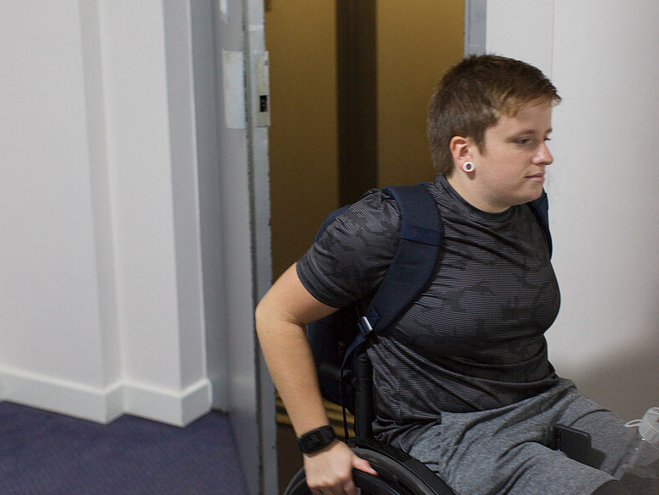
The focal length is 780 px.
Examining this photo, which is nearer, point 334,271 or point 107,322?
point 334,271

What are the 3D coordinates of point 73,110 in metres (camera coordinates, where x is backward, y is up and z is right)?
(-2.35, 0.41, -0.76)

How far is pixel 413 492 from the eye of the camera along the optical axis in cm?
107

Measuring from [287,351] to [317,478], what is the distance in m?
0.20

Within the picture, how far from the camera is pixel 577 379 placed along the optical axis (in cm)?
177

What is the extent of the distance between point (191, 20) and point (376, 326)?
58.3 inches

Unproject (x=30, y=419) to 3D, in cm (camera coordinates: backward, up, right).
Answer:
(-260, -56, -98)

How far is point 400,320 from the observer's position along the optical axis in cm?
117

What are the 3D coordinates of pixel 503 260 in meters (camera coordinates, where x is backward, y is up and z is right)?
(-1.19, -0.02, 0.27)

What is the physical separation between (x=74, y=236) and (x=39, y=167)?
9.5 inches

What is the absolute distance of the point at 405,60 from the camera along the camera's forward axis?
7.57ft

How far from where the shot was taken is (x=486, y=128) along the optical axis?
1.15 meters

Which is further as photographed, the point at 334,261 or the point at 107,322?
the point at 107,322

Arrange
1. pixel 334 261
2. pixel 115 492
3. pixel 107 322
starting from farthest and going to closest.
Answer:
pixel 107 322, pixel 115 492, pixel 334 261

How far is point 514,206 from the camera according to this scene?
1244mm

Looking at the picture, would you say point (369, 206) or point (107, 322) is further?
point (107, 322)

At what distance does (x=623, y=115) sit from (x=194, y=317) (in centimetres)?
151

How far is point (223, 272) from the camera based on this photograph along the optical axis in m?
2.56

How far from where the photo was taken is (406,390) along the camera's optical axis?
120cm

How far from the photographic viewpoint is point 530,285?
119cm

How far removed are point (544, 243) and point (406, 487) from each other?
1.54 feet

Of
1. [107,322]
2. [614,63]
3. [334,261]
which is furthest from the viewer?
[107,322]

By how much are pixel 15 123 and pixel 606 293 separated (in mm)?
1849
